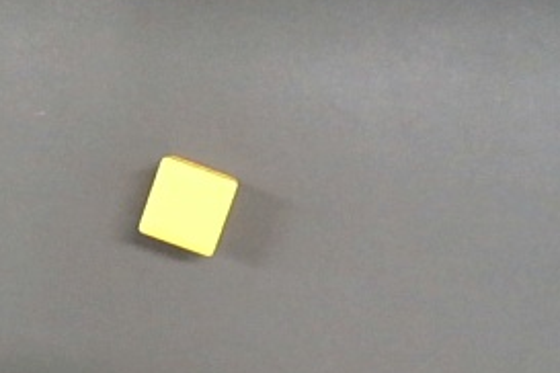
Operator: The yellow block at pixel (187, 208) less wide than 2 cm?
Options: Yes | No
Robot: No
